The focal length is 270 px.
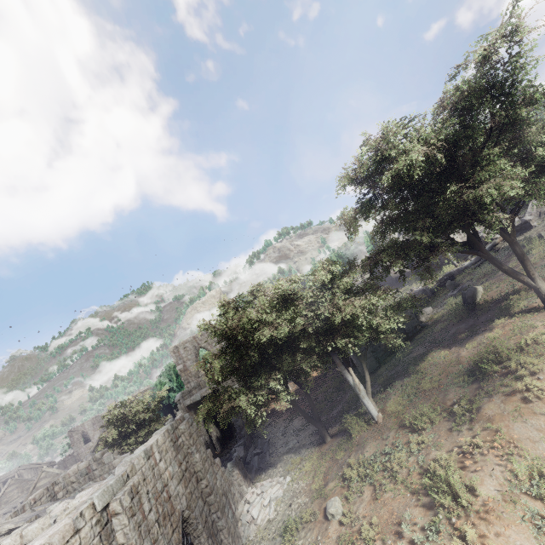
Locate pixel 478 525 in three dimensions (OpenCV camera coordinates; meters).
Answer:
(5.13, 6.32, 6.79)

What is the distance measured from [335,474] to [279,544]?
343 centimetres

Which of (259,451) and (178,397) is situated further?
(178,397)

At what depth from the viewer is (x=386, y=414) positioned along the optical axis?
13508 mm

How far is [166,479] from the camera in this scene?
34.0 ft

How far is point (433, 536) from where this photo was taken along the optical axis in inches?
279

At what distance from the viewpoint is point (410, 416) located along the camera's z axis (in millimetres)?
12219

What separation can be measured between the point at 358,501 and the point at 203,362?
8.94 metres

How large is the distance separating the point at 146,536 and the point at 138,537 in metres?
0.40

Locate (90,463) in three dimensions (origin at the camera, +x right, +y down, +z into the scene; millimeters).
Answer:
(-11311, 11894, 16953)

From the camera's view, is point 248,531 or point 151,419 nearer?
point 248,531

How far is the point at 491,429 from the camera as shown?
888 cm

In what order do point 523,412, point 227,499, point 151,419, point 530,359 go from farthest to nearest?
point 151,419, point 227,499, point 530,359, point 523,412

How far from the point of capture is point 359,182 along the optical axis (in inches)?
543

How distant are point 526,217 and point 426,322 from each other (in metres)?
14.4

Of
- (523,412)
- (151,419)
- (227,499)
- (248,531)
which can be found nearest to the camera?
(523,412)

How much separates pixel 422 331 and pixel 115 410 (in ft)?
94.6

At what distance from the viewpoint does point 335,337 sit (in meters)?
12.8

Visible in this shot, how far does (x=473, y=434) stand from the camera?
921cm

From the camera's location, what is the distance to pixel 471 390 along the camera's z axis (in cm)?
1129

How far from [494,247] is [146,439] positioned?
130ft

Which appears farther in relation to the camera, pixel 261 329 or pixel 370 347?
pixel 370 347

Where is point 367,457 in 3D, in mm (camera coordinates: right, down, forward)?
(4105, 8008, 11781)
